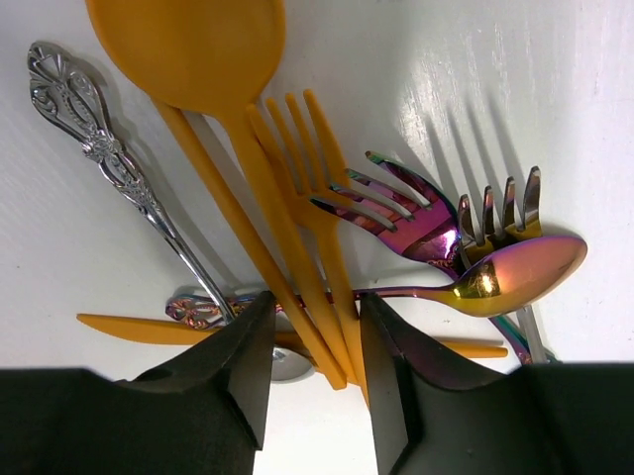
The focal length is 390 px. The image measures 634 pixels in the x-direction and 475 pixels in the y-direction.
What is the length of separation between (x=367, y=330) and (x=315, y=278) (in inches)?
1.05

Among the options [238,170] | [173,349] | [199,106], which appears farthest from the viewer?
[173,349]

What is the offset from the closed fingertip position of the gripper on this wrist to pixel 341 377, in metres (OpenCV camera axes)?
(0.010, 0.037, 0.019)

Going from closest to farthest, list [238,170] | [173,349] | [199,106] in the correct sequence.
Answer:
[199,106] < [238,170] < [173,349]

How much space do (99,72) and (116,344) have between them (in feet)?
0.403

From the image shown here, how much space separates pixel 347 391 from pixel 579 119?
6.18 inches

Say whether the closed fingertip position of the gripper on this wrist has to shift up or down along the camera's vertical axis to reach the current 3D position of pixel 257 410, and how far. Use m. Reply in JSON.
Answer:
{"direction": "down", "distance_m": 0.023}

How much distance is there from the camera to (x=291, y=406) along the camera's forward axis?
21.1 cm

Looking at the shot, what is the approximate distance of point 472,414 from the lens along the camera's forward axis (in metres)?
0.047

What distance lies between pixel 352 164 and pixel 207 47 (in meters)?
0.051

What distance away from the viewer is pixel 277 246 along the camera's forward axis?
5.42 inches

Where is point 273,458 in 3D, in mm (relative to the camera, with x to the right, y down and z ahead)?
(-33, 142, 255)

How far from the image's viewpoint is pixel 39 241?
0.137m

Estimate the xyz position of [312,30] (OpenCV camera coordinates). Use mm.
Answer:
(-3, -52, 95)

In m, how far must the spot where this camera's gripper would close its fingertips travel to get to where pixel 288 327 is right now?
0.027

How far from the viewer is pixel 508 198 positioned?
125 mm

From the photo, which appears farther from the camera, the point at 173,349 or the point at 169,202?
the point at 173,349

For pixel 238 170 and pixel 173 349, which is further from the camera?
pixel 173 349

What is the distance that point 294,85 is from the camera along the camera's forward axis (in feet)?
0.339

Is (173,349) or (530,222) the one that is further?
(173,349)

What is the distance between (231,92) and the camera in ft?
0.317

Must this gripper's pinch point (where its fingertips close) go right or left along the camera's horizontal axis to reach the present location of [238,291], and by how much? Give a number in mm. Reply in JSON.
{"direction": "left", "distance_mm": 31}

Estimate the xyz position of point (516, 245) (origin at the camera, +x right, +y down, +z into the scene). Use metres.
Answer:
(0.065, 0.001, 0.132)

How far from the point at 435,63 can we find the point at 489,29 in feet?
0.048

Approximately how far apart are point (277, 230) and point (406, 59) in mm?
61

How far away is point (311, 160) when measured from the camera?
0.115 metres

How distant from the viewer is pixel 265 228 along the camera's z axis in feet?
0.436
